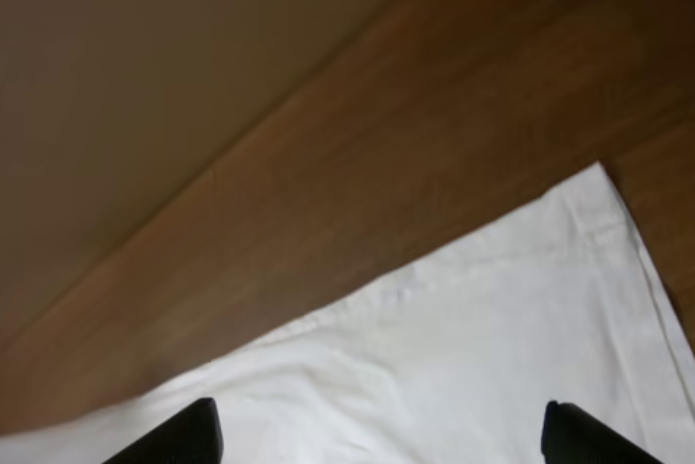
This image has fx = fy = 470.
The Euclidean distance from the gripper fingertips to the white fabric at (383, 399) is 253 mm.
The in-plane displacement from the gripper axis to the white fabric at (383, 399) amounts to 8 mm to the left and 166 mm down.
